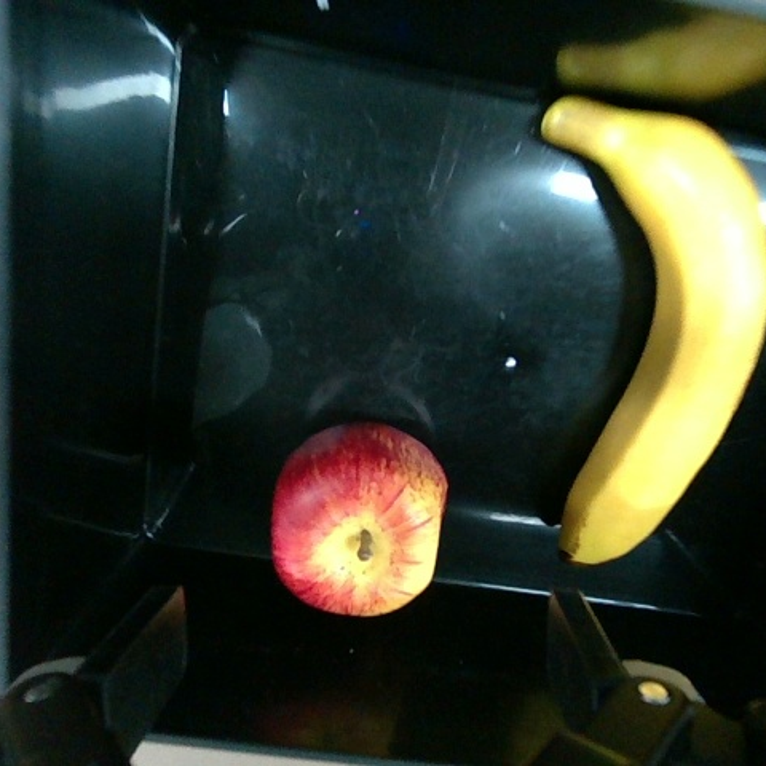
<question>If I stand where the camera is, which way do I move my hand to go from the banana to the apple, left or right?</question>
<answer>Left</answer>
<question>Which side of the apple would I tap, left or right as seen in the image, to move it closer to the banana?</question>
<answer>Left</answer>
